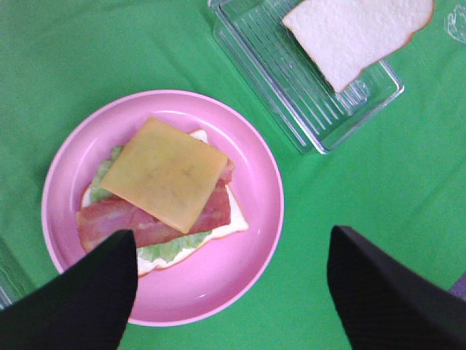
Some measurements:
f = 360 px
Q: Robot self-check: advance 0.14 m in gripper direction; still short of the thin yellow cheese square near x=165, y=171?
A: Yep.
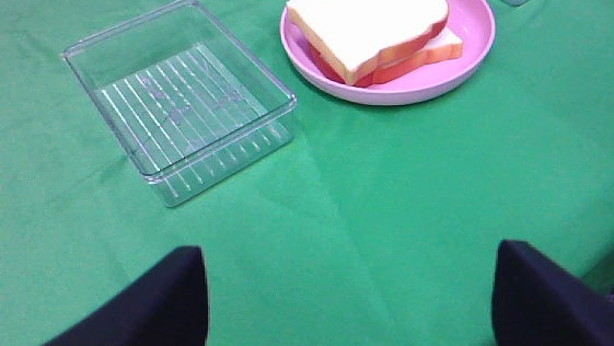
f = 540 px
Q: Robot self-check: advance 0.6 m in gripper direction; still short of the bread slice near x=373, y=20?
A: Nope.
